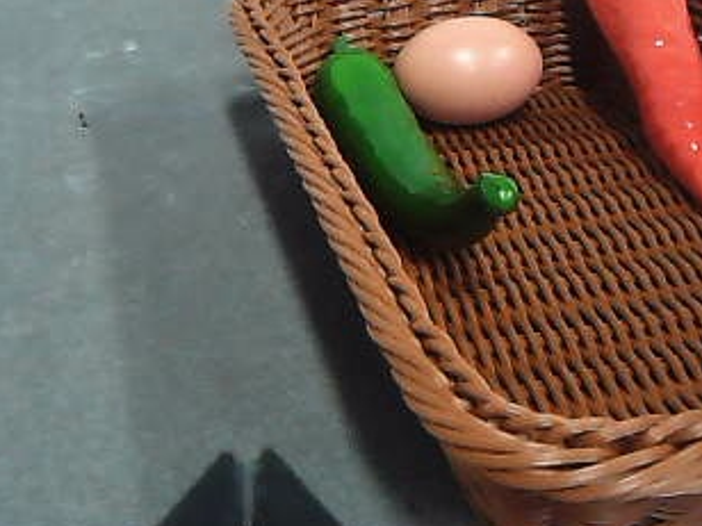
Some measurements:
depth of the spot at [12, 160]
(Unit: cm)
About 43.4 cm from the camera.

Estimate depth: the spot at [641, 431]. (Unit: cm)
Maybe 21.0 cm.

Estimate how far from the lens the spot at [327, 426] is. (Unit: cm)
30.5 cm.

Which one is farther, camera-wise: the spot at [379, 301] or the spot at [194, 415]?
The farther one is the spot at [194, 415].

what is distance between the spot at [194, 415] and the spot at [431, 51]
(Unit: cm)
18.5 cm

